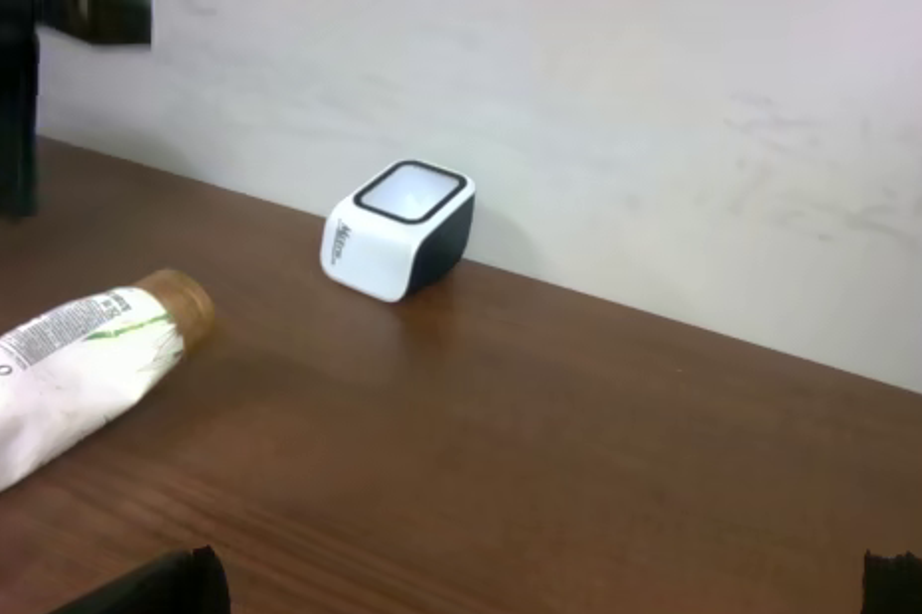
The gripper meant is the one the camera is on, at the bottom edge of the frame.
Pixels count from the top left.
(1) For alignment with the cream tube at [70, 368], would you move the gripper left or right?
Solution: left
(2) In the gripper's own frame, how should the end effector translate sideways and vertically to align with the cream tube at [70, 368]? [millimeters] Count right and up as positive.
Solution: [-223, -64]
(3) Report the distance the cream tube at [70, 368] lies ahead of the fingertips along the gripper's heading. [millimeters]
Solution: 206
